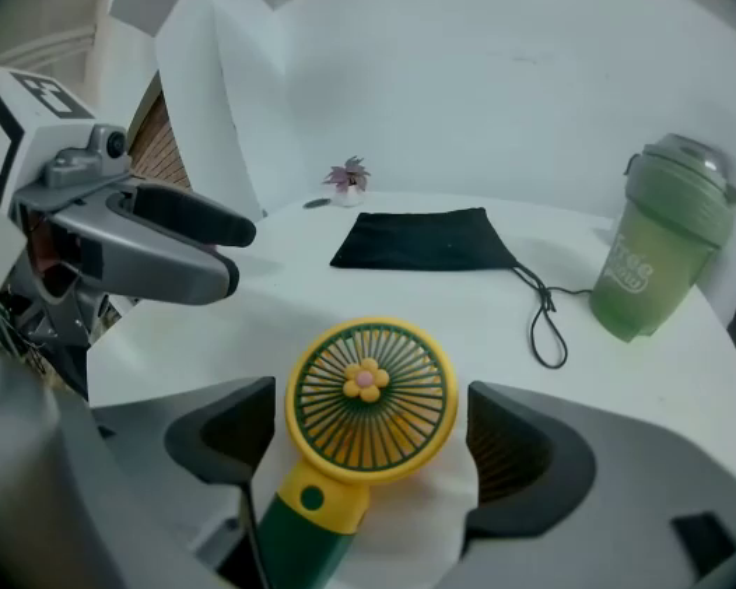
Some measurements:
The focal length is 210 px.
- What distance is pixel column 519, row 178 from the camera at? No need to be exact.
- 36 cm
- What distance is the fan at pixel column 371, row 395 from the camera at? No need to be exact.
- 10 cm
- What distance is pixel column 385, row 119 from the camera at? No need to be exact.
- 40 cm
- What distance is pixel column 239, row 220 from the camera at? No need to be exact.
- 15 cm
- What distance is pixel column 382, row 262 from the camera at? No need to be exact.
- 22 cm
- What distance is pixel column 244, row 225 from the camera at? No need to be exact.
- 15 cm
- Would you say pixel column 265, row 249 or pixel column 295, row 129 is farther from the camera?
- pixel column 295, row 129
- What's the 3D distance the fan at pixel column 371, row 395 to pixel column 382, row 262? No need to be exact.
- 15 cm
